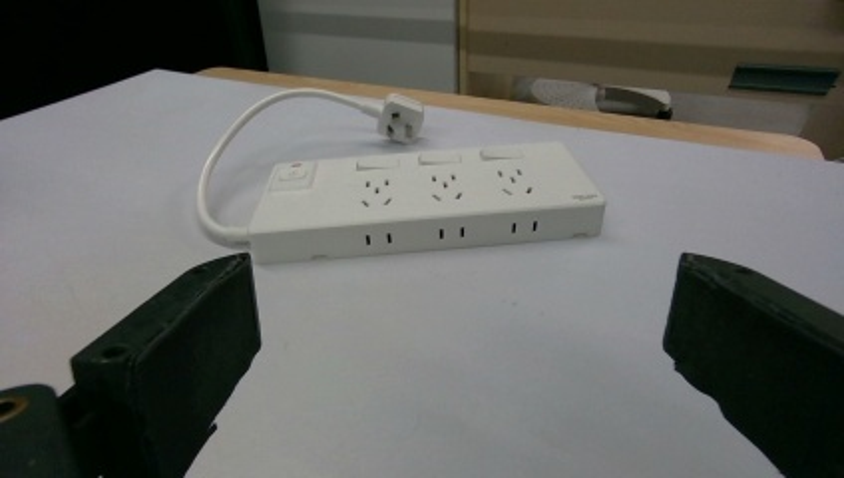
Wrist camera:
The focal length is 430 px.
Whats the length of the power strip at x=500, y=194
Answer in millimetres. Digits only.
211
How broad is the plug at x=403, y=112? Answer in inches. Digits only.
1.4
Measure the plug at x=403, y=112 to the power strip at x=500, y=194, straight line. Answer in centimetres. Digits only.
14.2
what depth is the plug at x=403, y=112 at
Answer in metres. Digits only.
0.366
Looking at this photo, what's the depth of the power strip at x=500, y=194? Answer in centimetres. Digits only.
26.8
